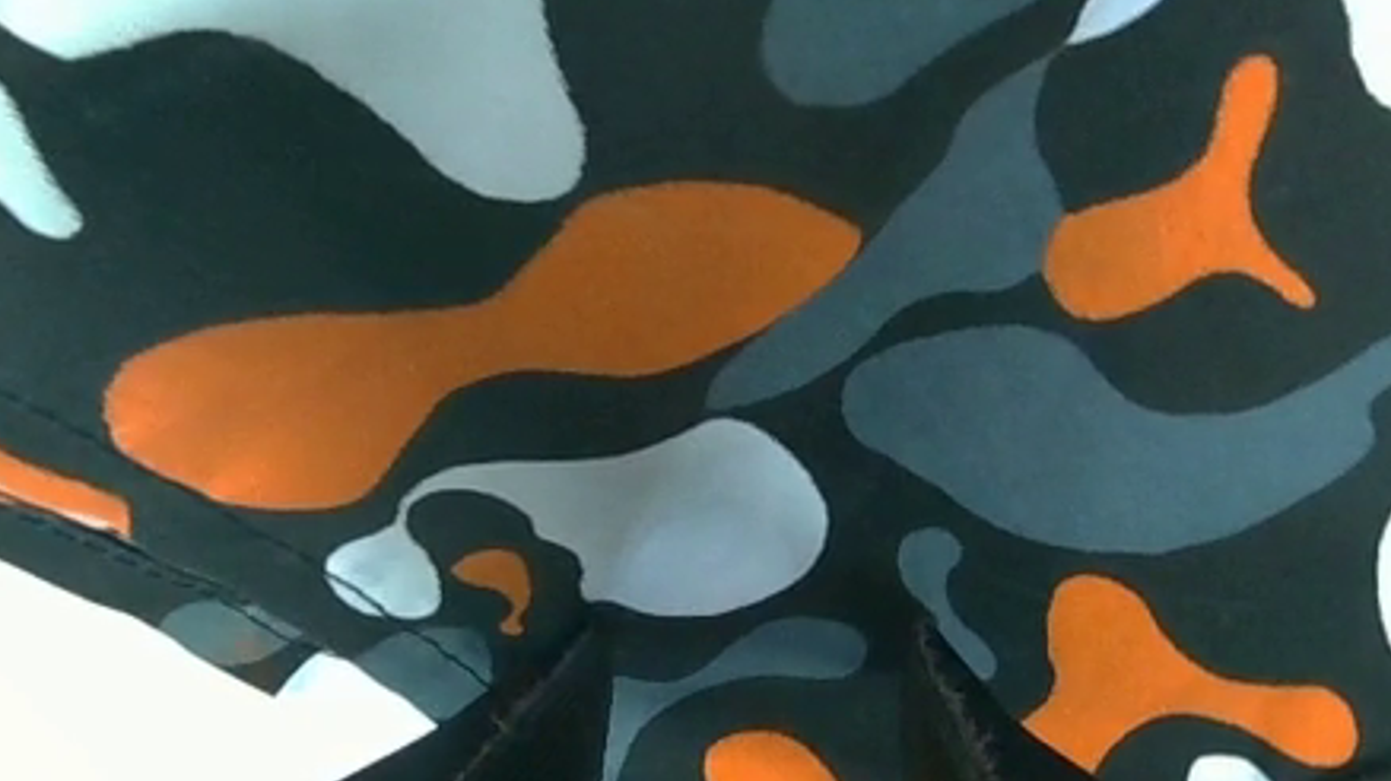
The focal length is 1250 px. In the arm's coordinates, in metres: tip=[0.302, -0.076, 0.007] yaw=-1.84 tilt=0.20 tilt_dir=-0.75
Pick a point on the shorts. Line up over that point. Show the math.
Shorts: pixel (1049, 207)
Spot straight below the gripper: (742, 633)
Offset right in the image ≈ 0.031 m
Offset up in the image ≈ 0.054 m
Image right, in the arm's axes = (cos(yaw), sin(yaw)) = (cos(-1.84), sin(-1.84)) = (-0.266, -0.964)
Image up, in the arm's axes = (-sin(yaw), cos(yaw)) = (0.964, -0.266)
Move = offset right * image right + offset up * image up = 0.031 * (-0.266, -0.964) + 0.054 * (0.964, -0.266) = (0.044, -0.044) m
Goal = tip + move = (0.302, -0.076) + (0.044, -0.044) = (0.346, -0.120) m
Distance to move = sqrt(0.044^2 + (-0.044)^2) = 0.062 m
Lined up to begin with (within 0.02 m)? 0.062 >= 0.02, so no
